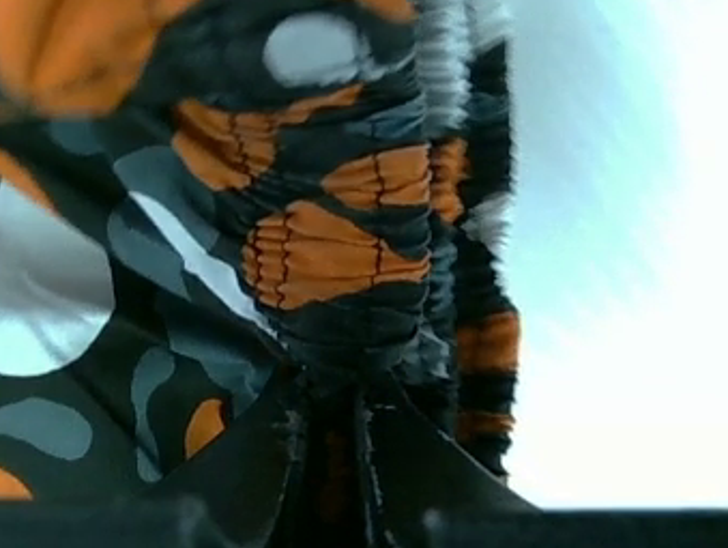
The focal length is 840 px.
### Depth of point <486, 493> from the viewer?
7.9 cm

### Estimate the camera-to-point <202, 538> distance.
3.8 cm

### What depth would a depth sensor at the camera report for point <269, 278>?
11.4 cm

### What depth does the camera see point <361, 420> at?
10.1 cm

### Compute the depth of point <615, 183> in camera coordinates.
15.6 cm

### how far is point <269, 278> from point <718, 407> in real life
11.0 cm

